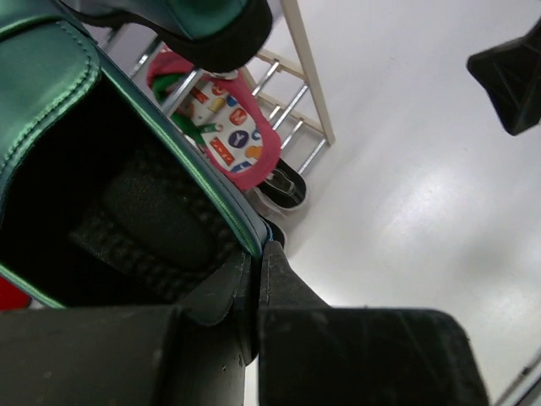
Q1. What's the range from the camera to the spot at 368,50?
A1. 62.3 centimeters

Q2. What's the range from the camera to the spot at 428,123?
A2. 55.8 centimeters

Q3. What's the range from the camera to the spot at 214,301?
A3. 7.8 centimeters

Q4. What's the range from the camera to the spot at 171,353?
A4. 3.5 centimeters

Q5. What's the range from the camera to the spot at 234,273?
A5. 9.9 centimeters

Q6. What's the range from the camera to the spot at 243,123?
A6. 39.3 centimeters

